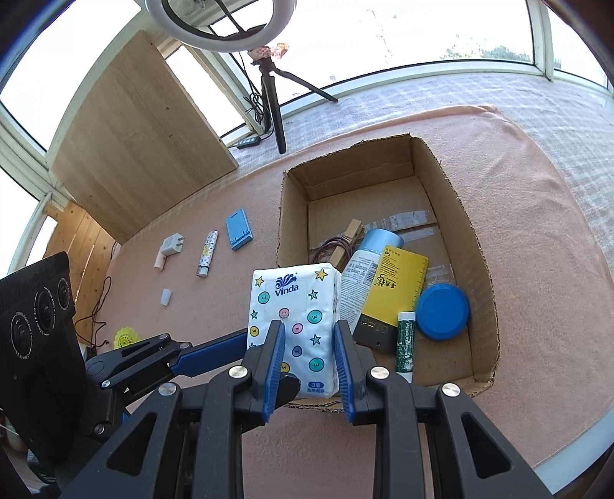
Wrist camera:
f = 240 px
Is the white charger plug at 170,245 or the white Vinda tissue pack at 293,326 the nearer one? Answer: The white Vinda tissue pack.
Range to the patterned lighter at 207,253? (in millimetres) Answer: 359 mm.
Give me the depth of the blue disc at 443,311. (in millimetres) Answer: 176 mm.
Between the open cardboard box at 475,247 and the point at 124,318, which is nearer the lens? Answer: The open cardboard box at 475,247.
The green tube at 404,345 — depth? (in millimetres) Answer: 177 mm.
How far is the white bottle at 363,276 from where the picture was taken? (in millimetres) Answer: 207 mm.
